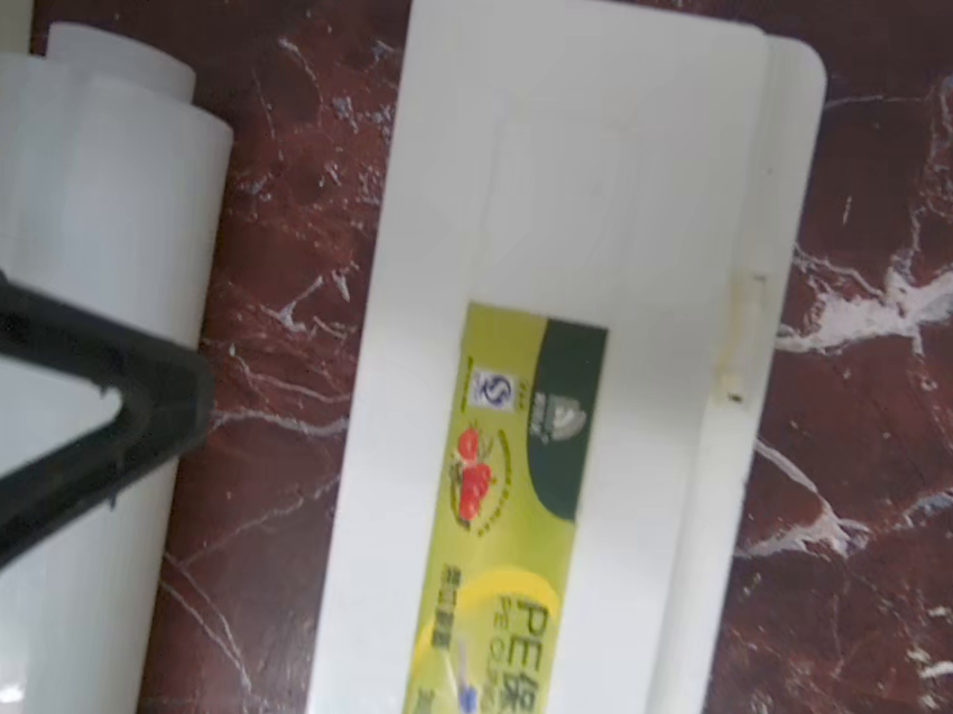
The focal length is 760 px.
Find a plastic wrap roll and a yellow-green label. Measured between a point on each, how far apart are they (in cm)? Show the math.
Plastic wrap roll: at (98, 156), depth ≈ 21.0 cm
Yellow-green label: at (531, 361), depth ≈ 16.0 cm
Offset across the image ≈ 13.3 cm
Depth offset = 21.0 - 16.0 = 5.0 cm
Distance = sqrt(offset across the image^2 + depth offset^2) = sqrt(13.3^2 + 5.0^2) = 14.2 cm
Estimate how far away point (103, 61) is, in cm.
21.4
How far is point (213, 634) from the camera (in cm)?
27.3
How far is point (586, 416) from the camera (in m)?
0.159
